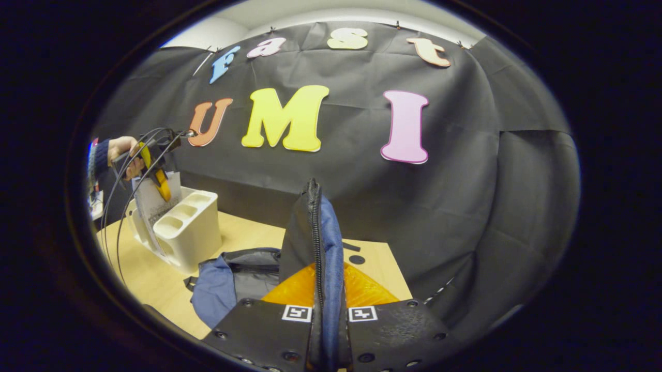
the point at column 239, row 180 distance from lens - 66 centimeters
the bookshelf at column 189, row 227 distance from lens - 30 centimeters
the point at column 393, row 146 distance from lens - 50 centimeters
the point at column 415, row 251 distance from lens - 59 centimeters
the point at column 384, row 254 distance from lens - 58 centimeters
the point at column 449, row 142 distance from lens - 45 centimeters
